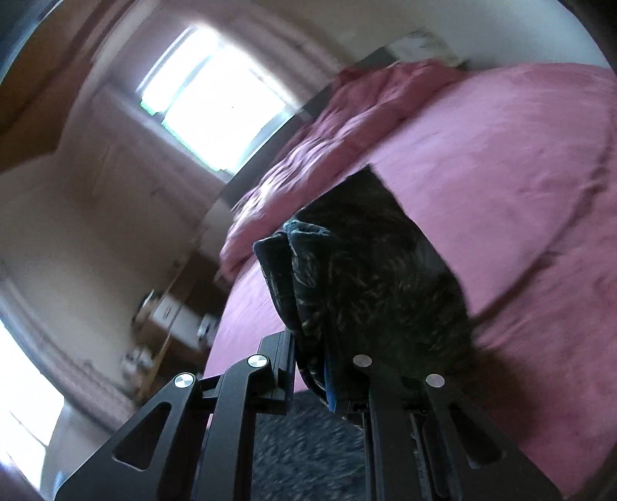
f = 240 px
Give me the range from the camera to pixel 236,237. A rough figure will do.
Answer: About 1.2 m.
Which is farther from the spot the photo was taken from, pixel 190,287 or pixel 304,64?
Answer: Pixel 190,287.
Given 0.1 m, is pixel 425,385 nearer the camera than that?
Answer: Yes.
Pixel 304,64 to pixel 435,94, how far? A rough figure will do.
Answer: About 1.2 m.
